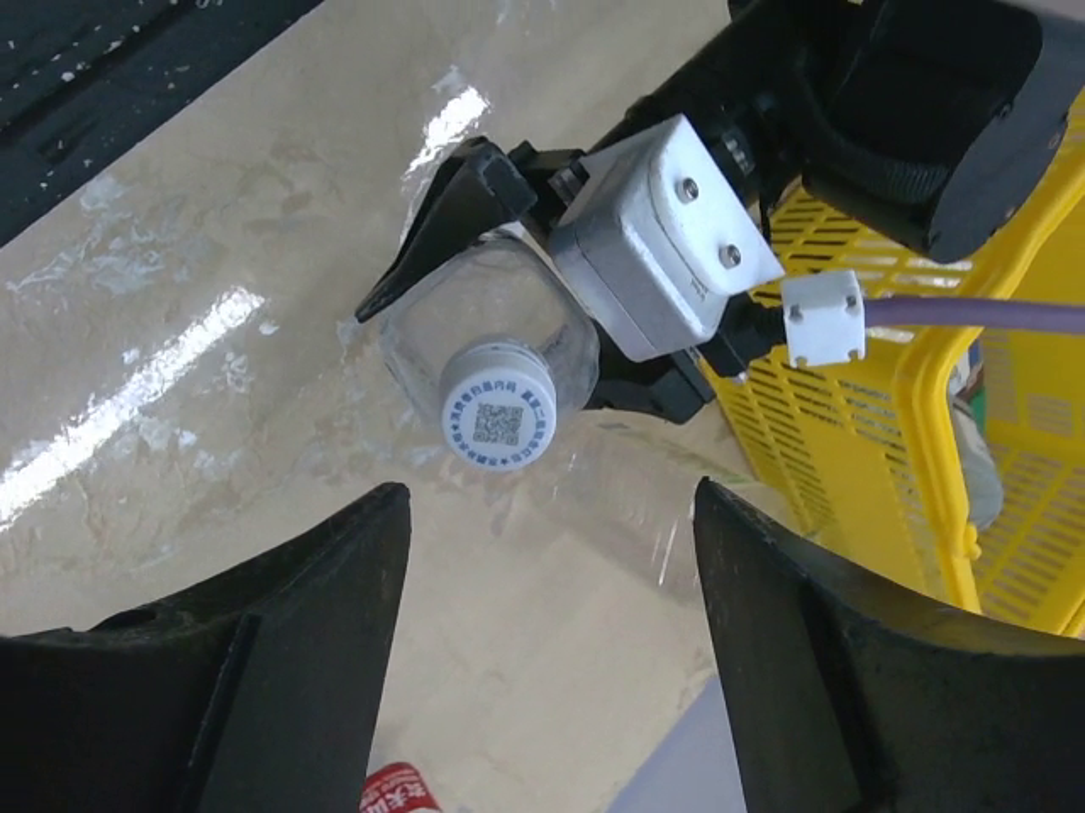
Where would the bottle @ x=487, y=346 be in the camera's coordinate system (x forward, y left, z up)? Give x, y, z in cm.
Answer: (17.5, 1.8, 1.8)
